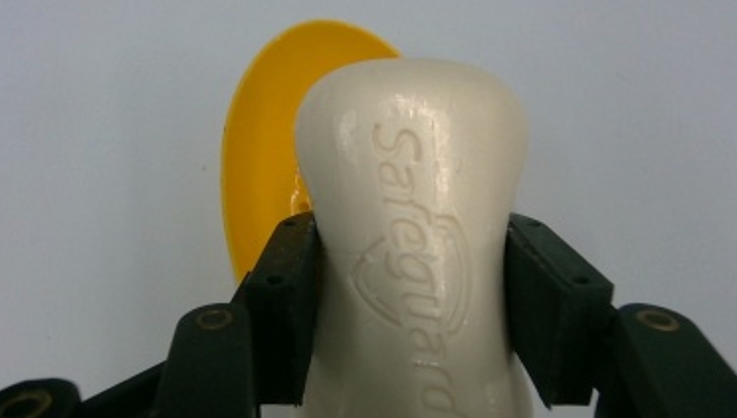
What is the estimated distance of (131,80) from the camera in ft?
0.647

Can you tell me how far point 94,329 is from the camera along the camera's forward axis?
169 millimetres

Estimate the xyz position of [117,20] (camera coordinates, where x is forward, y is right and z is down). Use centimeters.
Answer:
(20.4, -11.8, -8.9)

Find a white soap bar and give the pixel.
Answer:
[417, 268]

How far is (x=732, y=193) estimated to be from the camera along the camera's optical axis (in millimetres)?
207

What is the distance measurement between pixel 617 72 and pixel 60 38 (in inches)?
10.63

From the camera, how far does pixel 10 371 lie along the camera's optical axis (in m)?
0.164

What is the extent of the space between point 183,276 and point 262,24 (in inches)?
4.88

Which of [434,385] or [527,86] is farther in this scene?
[527,86]

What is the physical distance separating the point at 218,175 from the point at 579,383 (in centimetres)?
16.2

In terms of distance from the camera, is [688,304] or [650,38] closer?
[688,304]

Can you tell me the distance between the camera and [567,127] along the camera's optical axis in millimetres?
208

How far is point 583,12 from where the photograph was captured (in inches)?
8.92

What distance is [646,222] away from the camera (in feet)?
0.653

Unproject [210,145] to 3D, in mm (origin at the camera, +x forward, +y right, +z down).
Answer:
(192, -70, -28)

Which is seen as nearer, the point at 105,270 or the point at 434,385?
the point at 434,385

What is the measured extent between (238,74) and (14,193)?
4.21 inches

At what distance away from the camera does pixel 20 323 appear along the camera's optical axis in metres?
0.168
